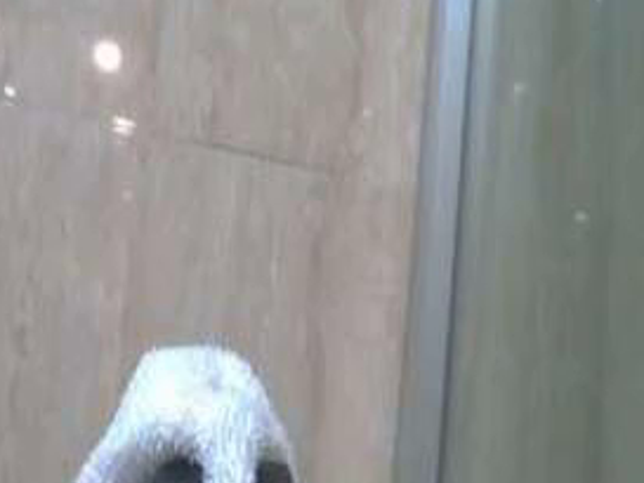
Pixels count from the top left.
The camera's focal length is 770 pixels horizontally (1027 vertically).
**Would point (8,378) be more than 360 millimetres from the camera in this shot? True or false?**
true

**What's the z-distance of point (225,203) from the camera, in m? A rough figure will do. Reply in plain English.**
Point (225,203) has a depth from the camera of 0.71 metres.

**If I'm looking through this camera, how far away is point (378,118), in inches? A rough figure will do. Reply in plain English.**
Point (378,118) appears at a camera distance of 30 inches.

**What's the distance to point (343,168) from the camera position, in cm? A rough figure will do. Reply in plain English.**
From the lens, point (343,168) is about 75 centimetres away.

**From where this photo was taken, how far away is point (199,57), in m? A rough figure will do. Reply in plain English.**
Point (199,57) has a depth from the camera of 0.72 metres.

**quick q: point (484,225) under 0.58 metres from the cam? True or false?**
false

